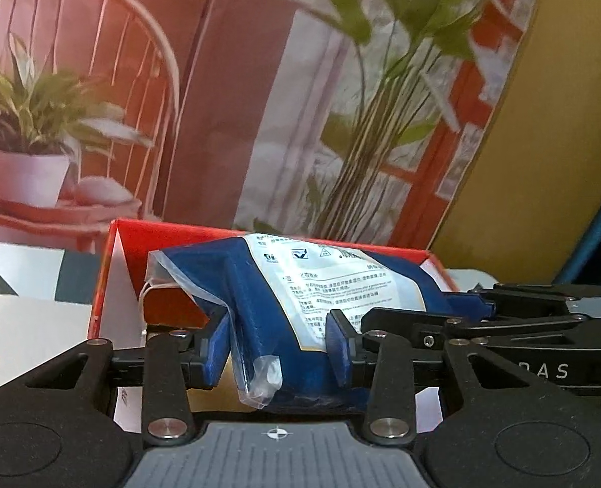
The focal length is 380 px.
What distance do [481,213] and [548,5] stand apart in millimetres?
423

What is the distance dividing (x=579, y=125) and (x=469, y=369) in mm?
696

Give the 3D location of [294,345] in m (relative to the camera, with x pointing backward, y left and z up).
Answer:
(-0.136, 0.002, -0.038)

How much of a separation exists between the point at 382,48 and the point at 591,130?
435 millimetres

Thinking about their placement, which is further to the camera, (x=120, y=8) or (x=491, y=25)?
(x=491, y=25)

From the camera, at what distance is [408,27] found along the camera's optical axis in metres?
0.454

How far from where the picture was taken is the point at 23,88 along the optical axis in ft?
1.162

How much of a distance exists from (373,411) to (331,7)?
0.483 m

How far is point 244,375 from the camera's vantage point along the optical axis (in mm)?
136

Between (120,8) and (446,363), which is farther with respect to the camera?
(120,8)

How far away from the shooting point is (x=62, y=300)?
33.1 centimetres

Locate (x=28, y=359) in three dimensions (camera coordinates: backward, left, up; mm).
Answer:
(-262, 241, -108)

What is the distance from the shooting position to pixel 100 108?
411 millimetres

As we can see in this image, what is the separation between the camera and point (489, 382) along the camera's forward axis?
0.082 m

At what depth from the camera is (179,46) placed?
396mm

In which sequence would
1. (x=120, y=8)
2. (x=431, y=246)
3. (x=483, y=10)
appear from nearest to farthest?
(x=120, y=8) → (x=483, y=10) → (x=431, y=246)

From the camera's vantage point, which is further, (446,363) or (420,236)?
(420,236)

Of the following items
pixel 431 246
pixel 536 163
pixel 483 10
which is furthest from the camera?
pixel 431 246

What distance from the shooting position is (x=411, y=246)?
0.714m

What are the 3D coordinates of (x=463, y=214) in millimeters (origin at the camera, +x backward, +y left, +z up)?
(-686, -319, 55)

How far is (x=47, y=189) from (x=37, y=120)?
10.8 centimetres

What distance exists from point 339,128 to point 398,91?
10.6cm

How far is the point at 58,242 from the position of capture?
50.3 cm
